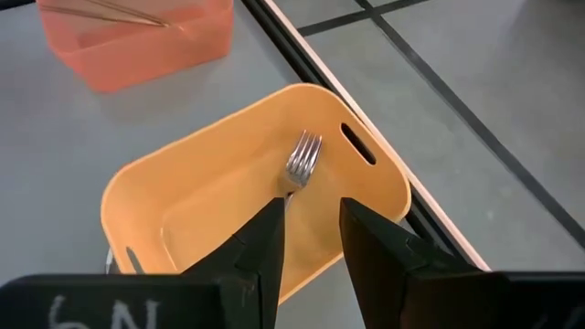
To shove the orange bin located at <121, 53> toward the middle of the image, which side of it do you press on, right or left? left
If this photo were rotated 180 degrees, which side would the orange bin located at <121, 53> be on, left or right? right
